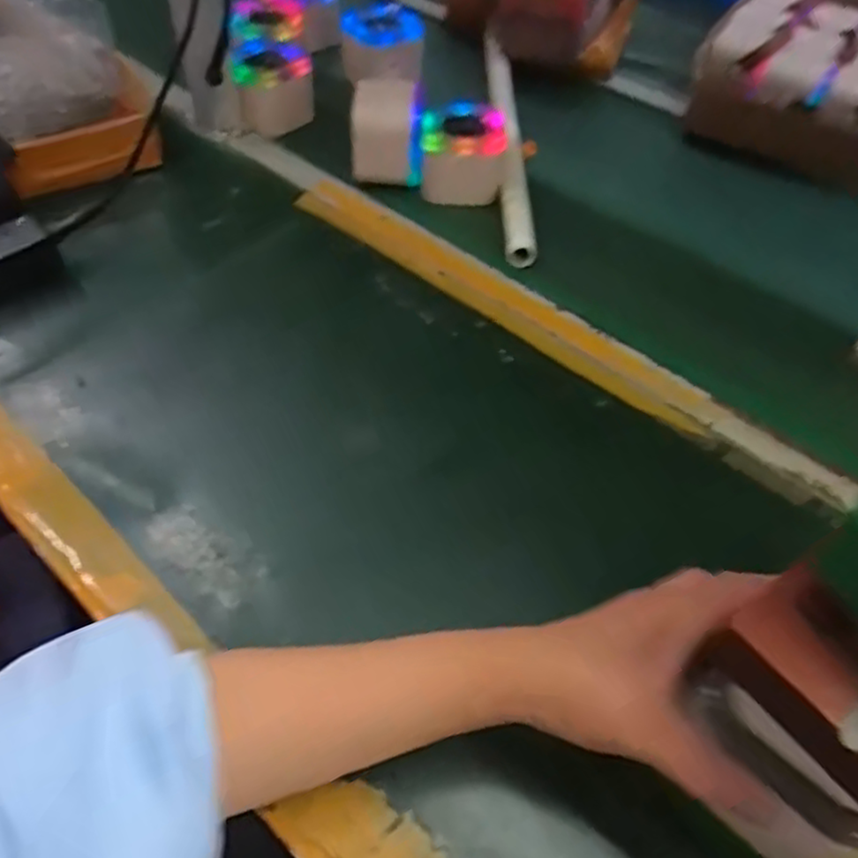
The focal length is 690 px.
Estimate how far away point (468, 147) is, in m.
0.706
